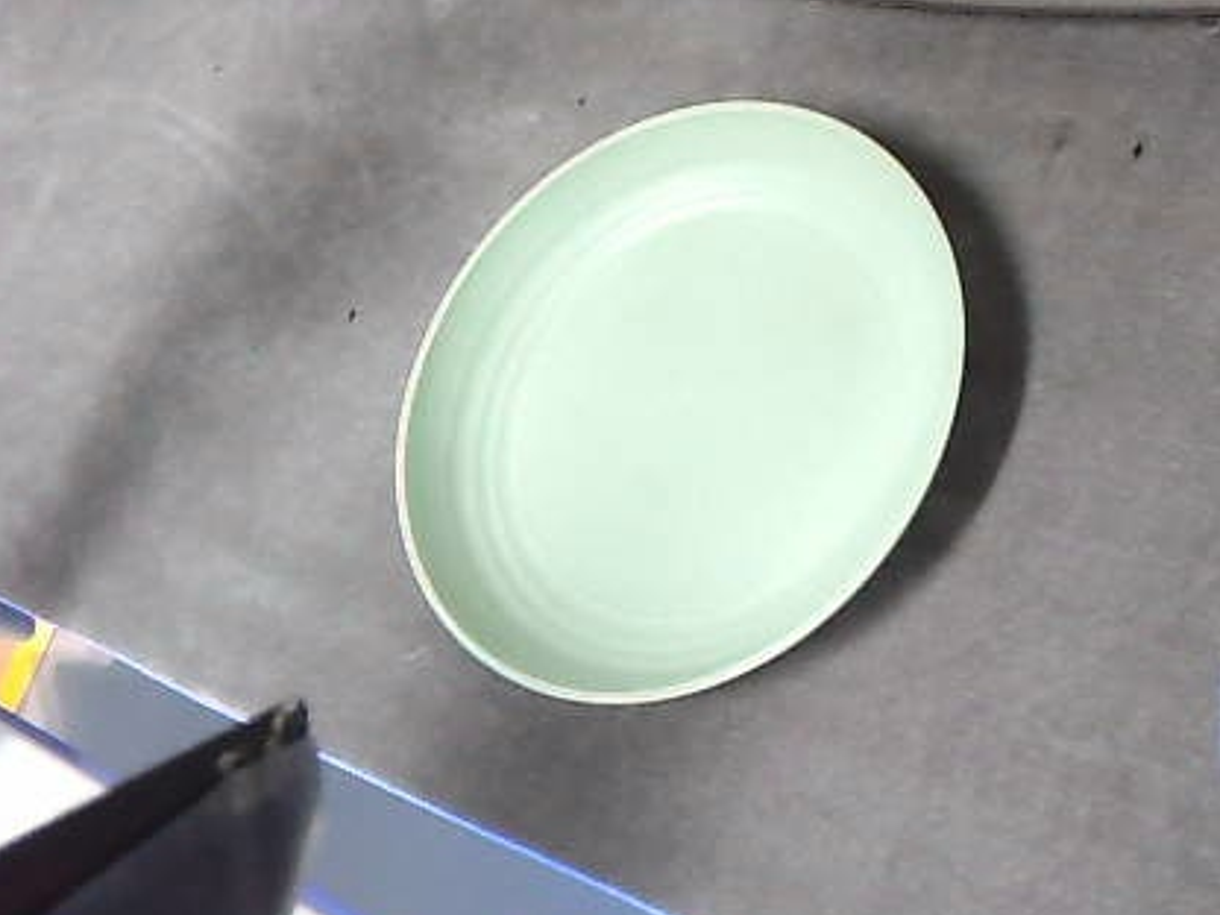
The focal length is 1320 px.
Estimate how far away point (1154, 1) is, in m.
0.38
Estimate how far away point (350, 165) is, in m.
0.54
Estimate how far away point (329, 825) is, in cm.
43.7
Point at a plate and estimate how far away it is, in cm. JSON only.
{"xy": [684, 403], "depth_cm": 42.0}
